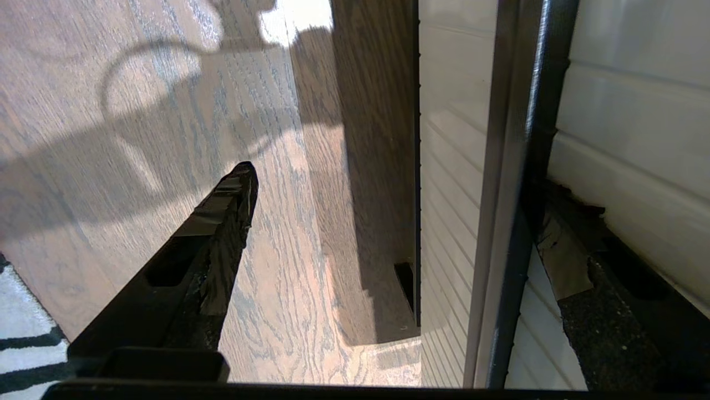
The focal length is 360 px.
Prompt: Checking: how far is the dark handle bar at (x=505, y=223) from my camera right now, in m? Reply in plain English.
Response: It's roughly 0.135 m from the lens.

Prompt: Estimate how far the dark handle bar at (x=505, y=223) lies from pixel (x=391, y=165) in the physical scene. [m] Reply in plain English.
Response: About 0.284 m.

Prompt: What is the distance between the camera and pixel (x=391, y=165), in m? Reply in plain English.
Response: Somewhere near 0.414 m.

